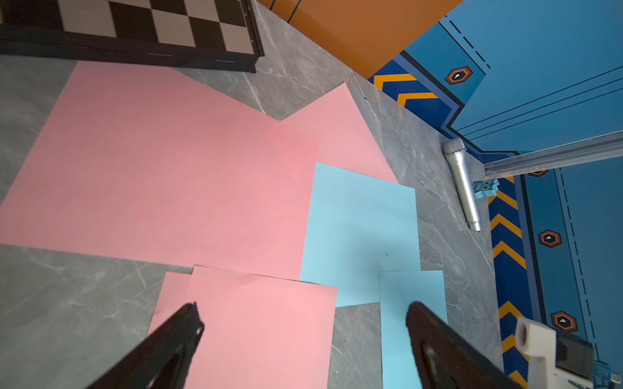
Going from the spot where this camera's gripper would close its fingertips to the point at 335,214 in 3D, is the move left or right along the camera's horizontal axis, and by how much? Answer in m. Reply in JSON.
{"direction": "right", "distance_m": 0.051}

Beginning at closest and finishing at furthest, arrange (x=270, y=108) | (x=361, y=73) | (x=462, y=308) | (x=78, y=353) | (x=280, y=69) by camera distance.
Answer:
(x=78, y=353) < (x=270, y=108) < (x=280, y=69) < (x=361, y=73) < (x=462, y=308)

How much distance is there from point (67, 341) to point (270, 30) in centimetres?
42.9

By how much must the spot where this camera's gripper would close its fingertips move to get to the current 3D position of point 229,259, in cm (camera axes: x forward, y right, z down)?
(17.1, -9.1, 2.8)

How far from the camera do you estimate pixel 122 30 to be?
0.701 feet

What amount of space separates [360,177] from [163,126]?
1.021 feet

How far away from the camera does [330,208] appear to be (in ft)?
1.18

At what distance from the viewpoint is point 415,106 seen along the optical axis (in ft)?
1.80

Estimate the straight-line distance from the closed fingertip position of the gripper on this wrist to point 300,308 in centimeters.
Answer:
23.1

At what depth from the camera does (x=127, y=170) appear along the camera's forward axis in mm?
229

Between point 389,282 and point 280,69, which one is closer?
point 280,69

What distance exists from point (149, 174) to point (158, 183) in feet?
0.04

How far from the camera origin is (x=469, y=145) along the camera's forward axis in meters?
0.68

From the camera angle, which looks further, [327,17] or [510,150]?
[510,150]

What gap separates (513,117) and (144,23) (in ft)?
2.47

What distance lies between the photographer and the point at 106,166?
0.22 meters

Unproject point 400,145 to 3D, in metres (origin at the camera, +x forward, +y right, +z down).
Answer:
(0.490, 0.215, -0.096)

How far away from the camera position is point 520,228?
668 millimetres

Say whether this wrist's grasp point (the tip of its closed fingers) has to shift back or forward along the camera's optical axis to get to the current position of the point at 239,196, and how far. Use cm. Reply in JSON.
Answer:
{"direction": "forward", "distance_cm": 18.9}

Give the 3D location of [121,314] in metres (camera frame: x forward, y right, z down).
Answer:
(0.208, -0.175, 0.111)

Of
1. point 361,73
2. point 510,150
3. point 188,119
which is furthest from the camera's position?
point 510,150

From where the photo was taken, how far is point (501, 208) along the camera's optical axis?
28.38 inches

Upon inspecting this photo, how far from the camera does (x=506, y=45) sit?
1.262ft

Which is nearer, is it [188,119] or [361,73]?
[188,119]

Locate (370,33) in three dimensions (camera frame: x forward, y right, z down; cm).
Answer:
(39.4, 11.8, -26.7)

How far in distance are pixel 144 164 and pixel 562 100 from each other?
0.79 m

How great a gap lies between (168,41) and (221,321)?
29.5 cm
